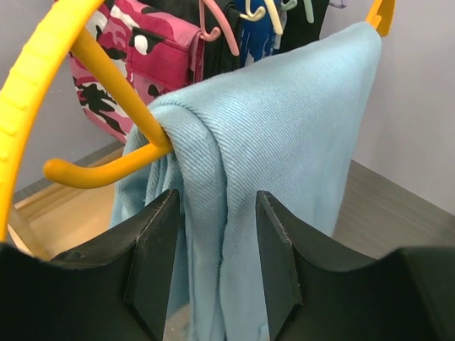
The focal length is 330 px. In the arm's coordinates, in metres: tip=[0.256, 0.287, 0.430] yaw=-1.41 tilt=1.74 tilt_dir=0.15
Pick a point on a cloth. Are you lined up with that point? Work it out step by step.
Cloth: pixel (272, 126)
Where the gripper would land if lowered straight down: (215, 199)
Error right in the image ~ 0.027 m
Error up in the image ~ 0.023 m
Image right, in the arm's axes = (cos(yaw), sin(yaw)) = (cos(-1.41), sin(-1.41)) = (0.160, -0.987)
Image up, in the arm's axes = (-sin(yaw), cos(yaw)) = (0.987, 0.160)
Move = error right * image right + error up * image up = 0.027 * (0.160, -0.987) + 0.023 * (0.987, 0.160) = (0.027, -0.023) m
Goal = tip + move = (0.256, 0.287) + (0.027, -0.023) = (0.283, 0.264) m
Length of the move = sqrt(0.027**2 + (-0.023)**2) = 0.035 m
Lined up (within 0.02 m)? 0.035 >= 0.02, so no
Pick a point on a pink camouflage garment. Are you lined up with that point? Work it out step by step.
Pink camouflage garment: pixel (155, 48)
Where the gripper would land if lowered straight down: (215, 199)
Error right in the image ~ -0.086 m
Error up in the image ~ 0.327 m
Image right, in the arm's axes = (cos(yaw), sin(yaw)) = (cos(-1.41), sin(-1.41)) = (0.160, -0.987)
Image up, in the arm's axes = (-sin(yaw), cos(yaw)) = (0.987, 0.160)
Move = error right * image right + error up * image up = -0.086 * (0.160, -0.987) + 0.327 * (0.987, 0.160) = (0.309, 0.137) m
Goal = tip + move = (0.256, 0.287) + (0.309, 0.137) = (0.565, 0.424) m
Length of the move = sqrt(0.309**2 + 0.137**2) = 0.338 m
Lined up (within 0.02 m)? 0.338 >= 0.02, so no
